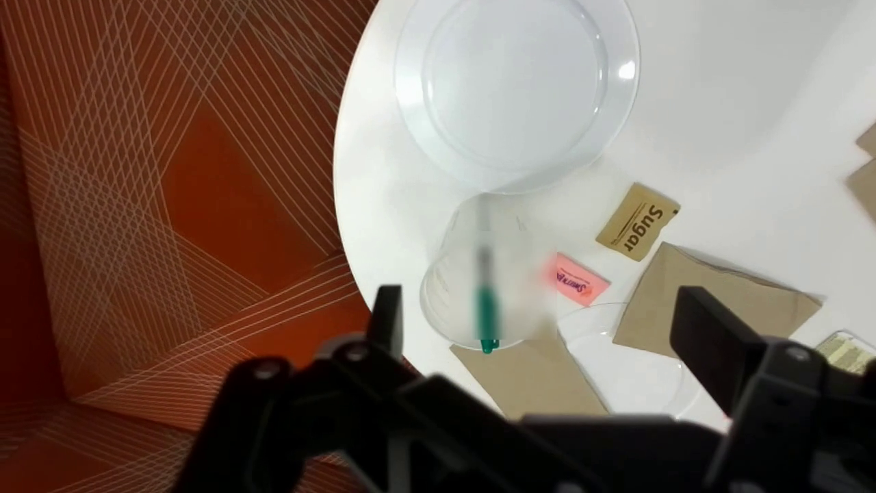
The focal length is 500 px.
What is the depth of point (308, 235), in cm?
83.6
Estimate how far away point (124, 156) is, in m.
0.807
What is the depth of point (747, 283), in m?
0.455
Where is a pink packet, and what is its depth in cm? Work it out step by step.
Location: (582, 285)
Edges: (555, 270), (598, 295)
Size in the image = sqrt((598 - 555)^2 + (295 - 270)^2) = 50 px
True size ≈ 5.0 cm
Distance from the camera = focal length * true size / size in the image = 500 * 5.0 / 50 = 50.0 cm
